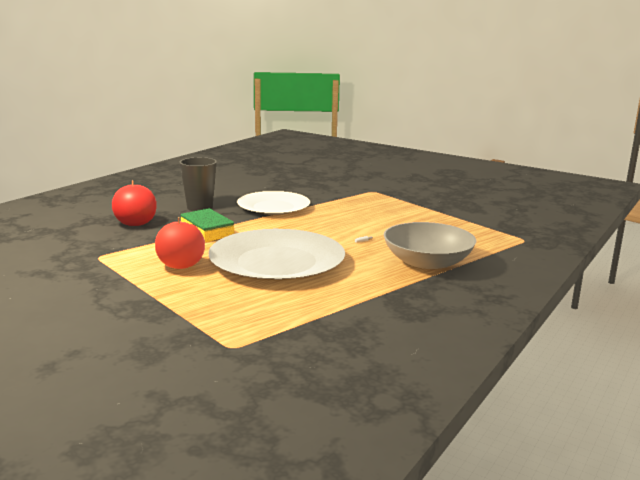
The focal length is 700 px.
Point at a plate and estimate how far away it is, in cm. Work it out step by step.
Location: (273, 202)
Edges: (238, 203), (309, 203)
Size in pixels = 309 - 238 = 71 px
Actual size ≈ 14.4 cm
Distance = focal length · actual size / size in pixels = 700 · 14.4 / 71 = 142.0 cm
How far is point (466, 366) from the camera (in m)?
0.85
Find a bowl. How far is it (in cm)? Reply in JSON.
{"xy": [429, 242], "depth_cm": 121.9}
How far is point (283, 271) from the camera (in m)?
1.11
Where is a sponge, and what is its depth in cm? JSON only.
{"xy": [210, 224], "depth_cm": 124.0}
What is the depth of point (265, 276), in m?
1.06
